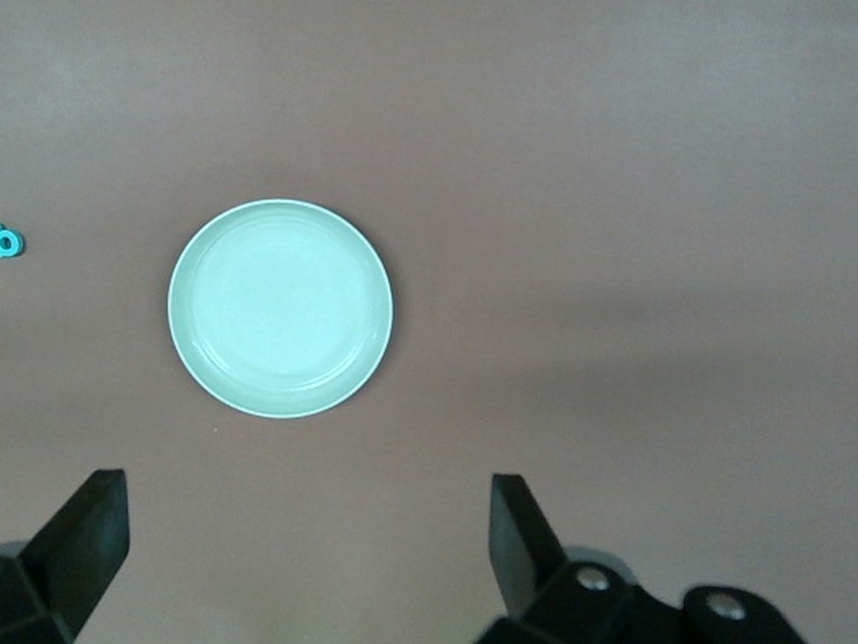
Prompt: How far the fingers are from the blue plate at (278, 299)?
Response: 41 centimeters

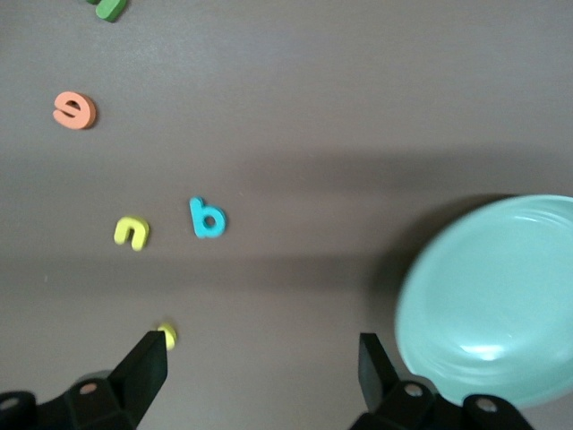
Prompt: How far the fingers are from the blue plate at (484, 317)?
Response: 23 centimeters

